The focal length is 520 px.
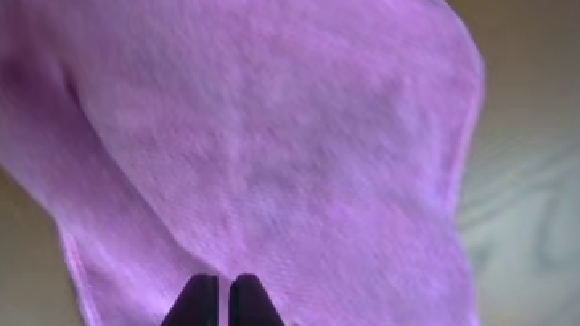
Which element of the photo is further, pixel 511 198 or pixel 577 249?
pixel 577 249

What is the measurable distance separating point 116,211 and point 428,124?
17.1 centimetres

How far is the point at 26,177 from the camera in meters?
0.166

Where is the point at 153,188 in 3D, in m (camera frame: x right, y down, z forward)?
(-0.050, 0.009, 0.187)

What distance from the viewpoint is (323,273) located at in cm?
22.7

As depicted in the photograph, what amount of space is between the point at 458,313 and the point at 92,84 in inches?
8.20

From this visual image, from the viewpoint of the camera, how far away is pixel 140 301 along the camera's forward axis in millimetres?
184

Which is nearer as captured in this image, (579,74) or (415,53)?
(415,53)

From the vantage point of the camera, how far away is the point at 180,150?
194mm

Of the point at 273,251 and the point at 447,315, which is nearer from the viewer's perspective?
the point at 273,251

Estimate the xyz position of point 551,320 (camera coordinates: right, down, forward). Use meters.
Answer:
(0.163, 0.098, 0.363)

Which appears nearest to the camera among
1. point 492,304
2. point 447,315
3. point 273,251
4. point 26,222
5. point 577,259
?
point 26,222

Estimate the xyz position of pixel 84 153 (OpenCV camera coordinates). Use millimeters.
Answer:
(-71, -3, 174)

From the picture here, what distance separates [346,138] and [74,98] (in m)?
0.124

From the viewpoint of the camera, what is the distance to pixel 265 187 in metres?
0.216

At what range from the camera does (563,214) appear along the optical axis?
1.244ft

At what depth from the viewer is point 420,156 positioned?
27.6cm

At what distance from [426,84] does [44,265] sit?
0.670 feet

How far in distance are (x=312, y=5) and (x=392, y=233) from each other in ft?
0.366

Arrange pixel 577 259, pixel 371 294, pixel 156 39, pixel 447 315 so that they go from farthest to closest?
1. pixel 577 259
2. pixel 447 315
3. pixel 371 294
4. pixel 156 39

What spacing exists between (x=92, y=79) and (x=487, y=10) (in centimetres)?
26.1

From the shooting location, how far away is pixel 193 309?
0.078 m

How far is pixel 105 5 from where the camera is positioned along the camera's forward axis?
0.178 m
